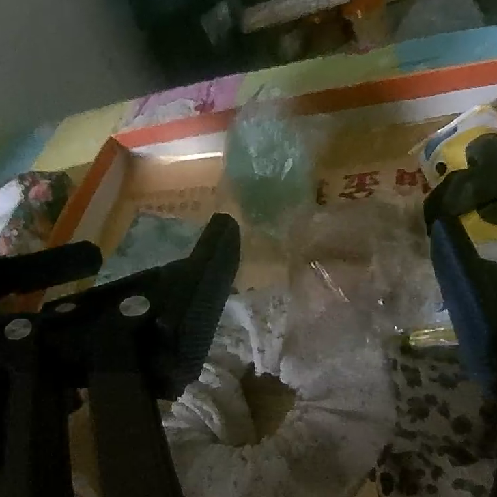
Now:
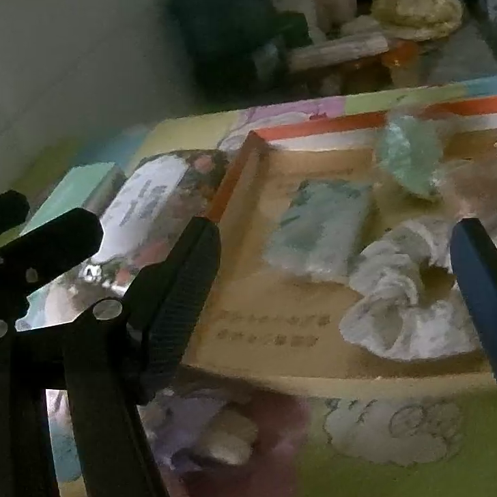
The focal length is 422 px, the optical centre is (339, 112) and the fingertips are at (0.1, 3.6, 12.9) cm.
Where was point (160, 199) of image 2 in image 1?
out of view
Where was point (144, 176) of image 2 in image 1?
out of view
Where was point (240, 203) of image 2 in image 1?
[97, 234]
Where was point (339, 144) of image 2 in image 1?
[212, 149]
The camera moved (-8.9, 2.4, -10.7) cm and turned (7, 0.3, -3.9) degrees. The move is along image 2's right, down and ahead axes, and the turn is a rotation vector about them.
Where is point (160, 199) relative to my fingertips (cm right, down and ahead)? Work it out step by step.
Same point in image 1: out of view, so can't triangulate
Depth by eye ≈ 27.3 cm
Right of the camera ≈ -12.6 cm
Down from the camera ≈ 6.1 cm
From the fingertips = (right, down, depth) - fingertips = (-12.6, 6.1, 27.3) - (0.1, 3.6, 12.9) = (-12.7, 2.5, 14.4) cm
Would closing now pinch that exact spot? no
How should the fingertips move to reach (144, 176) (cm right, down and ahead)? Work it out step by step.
Same point in image 1: out of view, so can't triangulate
Depth by eye ≈ 30.3 cm
Right of the camera ≈ -15.3 cm
Down from the camera ≈ 5.0 cm
From the fingertips = (right, down, depth) - fingertips = (-15.3, 5.0, 30.3) - (0.1, 3.6, 12.9) = (-15.4, 1.4, 17.4) cm
Would closing now pinch that exact spot? no
